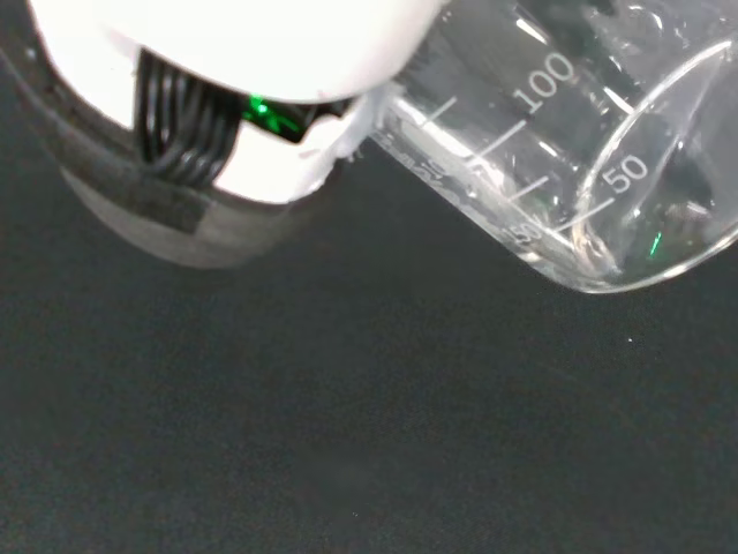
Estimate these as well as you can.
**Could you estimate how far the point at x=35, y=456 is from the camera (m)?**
0.229 metres

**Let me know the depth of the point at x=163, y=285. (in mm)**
243 millimetres

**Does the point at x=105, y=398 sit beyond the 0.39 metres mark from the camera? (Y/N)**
N

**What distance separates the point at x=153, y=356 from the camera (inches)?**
9.4 inches

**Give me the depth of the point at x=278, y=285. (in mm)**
245 millimetres

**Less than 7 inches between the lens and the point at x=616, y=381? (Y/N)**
N

